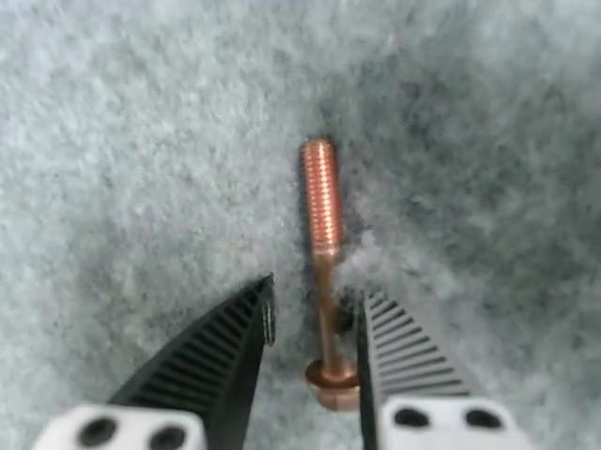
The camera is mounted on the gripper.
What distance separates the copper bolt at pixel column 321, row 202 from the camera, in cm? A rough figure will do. About 12 centimetres
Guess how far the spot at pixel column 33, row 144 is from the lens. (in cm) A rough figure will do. About 14 centimetres
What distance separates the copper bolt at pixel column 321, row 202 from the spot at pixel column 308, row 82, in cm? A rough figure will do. About 3 centimetres
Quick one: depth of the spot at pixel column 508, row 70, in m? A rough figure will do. About 0.10 metres
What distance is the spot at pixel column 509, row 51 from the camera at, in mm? About 103 millimetres
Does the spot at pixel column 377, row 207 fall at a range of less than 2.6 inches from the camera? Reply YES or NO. NO
